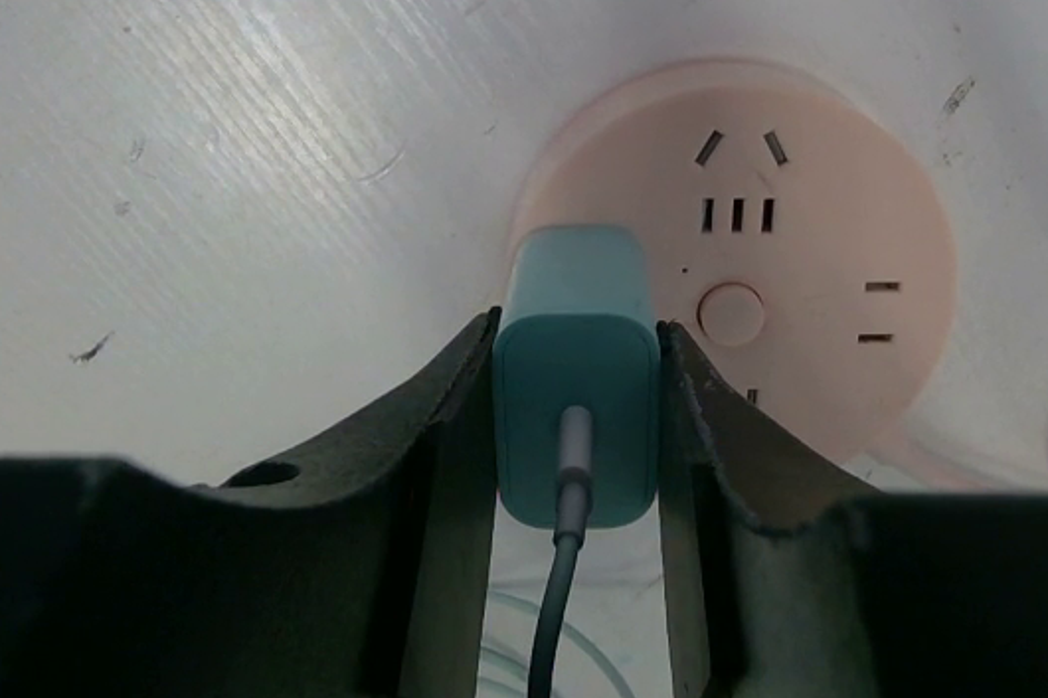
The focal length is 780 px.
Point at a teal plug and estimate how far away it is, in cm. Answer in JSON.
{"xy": [576, 339], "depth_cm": 12.7}
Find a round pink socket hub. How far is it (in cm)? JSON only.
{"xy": [787, 224], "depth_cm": 17.7}
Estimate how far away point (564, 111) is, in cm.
18.1
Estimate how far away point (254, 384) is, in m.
0.20
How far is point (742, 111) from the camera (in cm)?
17.1
